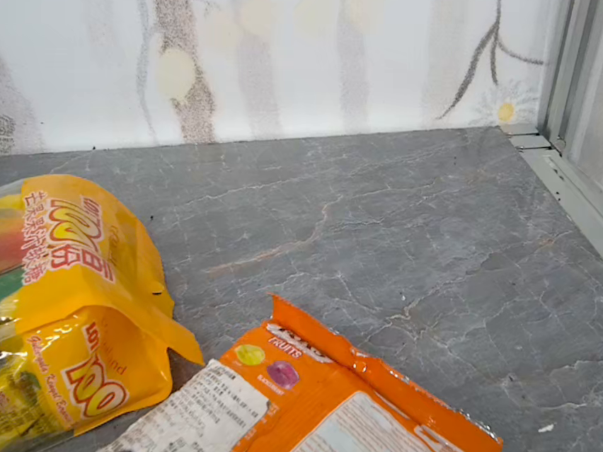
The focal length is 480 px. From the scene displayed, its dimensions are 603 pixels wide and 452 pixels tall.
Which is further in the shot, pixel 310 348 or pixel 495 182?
pixel 495 182

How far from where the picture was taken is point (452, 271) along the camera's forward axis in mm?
310

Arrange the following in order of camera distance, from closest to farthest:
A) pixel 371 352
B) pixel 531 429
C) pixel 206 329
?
pixel 531 429
pixel 371 352
pixel 206 329

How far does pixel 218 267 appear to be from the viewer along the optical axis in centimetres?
33.4

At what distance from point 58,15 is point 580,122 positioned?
0.511 m

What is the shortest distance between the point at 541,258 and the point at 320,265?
152 millimetres

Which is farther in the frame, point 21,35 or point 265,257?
point 21,35

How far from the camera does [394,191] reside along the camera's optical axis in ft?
1.274

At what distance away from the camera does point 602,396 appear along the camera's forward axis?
22.9 centimetres

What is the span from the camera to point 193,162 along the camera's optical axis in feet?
1.461

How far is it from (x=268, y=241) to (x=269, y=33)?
8.55 inches

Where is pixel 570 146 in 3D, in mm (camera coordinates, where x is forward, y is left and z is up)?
(476, -290, 80)

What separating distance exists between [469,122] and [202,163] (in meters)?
0.288

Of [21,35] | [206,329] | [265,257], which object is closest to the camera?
[206,329]

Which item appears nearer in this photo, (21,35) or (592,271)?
(592,271)

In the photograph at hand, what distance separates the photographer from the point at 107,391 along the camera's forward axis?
9.09 inches

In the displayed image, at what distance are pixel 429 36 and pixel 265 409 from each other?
38.8 cm

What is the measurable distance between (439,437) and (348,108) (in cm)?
36.2

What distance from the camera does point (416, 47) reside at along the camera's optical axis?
0.473m

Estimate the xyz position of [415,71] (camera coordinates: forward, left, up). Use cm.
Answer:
(48.5, -12.2, 15.2)

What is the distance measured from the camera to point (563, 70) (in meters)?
0.463

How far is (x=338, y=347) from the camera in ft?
0.767

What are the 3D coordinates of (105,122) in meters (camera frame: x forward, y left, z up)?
(0.507, 0.187, 0.097)
